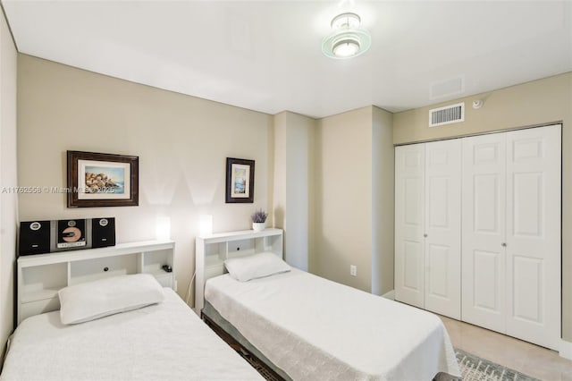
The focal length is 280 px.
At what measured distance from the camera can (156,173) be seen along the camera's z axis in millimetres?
2742

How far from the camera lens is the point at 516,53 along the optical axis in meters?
2.05

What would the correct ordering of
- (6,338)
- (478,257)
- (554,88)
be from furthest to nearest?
1. (478,257)
2. (554,88)
3. (6,338)

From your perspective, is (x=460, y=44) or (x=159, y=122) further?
(x=159, y=122)

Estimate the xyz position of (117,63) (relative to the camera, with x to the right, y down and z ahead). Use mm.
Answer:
(-1360, -1021, 2240)

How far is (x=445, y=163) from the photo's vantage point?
3.16m

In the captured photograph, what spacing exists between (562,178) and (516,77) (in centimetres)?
98

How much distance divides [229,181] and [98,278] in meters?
1.54

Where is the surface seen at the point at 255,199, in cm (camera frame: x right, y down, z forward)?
(-39, 12, 352)

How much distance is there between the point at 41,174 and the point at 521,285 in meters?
4.32

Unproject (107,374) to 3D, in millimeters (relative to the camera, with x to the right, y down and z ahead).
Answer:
(-876, 902, 1363)

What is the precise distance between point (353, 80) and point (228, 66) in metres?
1.14

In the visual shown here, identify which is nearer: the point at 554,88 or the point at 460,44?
the point at 460,44

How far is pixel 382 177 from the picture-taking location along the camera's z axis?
3.43 m

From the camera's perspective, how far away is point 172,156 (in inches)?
112

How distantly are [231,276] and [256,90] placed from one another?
1.91 metres

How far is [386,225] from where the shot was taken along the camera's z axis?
3.49 metres

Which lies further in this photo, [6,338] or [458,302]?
[458,302]

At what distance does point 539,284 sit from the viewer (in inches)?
101

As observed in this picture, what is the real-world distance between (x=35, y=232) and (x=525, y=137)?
4.22m

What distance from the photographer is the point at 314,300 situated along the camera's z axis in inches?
90.1

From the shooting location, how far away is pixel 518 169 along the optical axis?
105 inches

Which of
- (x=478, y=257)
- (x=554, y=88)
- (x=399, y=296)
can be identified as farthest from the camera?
(x=399, y=296)
